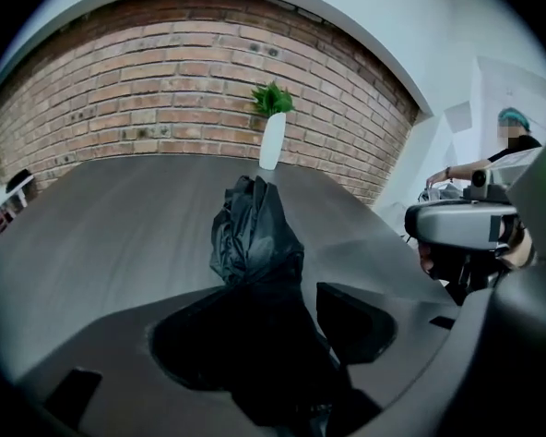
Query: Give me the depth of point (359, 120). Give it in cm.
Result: 56.9 centimeters
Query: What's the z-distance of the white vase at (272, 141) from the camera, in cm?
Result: 45.4 centimeters
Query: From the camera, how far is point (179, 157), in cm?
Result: 45.1 centimeters
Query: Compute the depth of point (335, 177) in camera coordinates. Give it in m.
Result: 0.767 meters
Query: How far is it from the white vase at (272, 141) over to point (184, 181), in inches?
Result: 12.4 inches
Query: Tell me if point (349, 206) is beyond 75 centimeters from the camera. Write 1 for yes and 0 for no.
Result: 0
